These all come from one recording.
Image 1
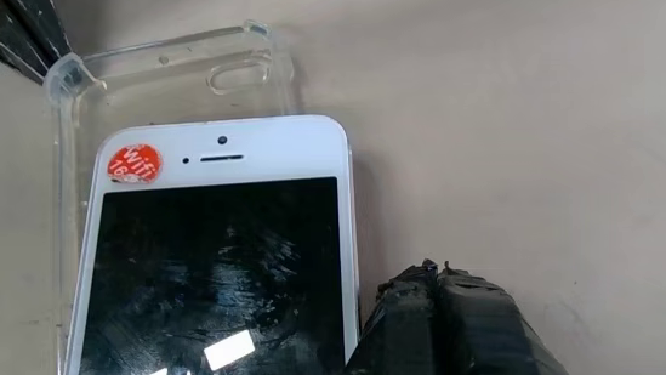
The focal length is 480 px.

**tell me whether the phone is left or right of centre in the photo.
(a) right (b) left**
(b)

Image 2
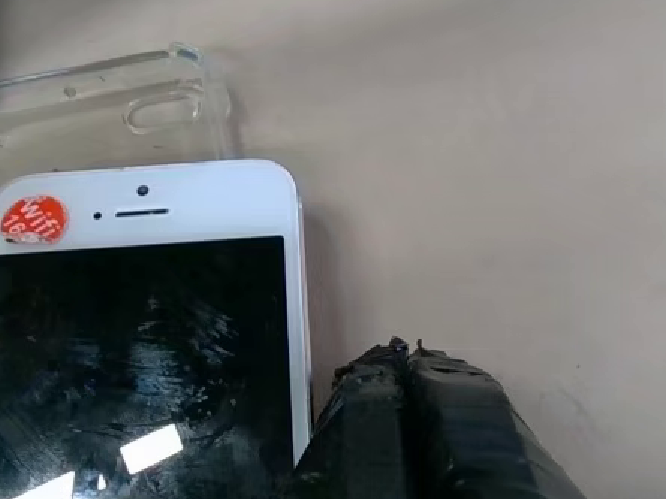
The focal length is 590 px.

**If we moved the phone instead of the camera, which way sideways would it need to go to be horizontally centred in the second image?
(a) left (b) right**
(b)

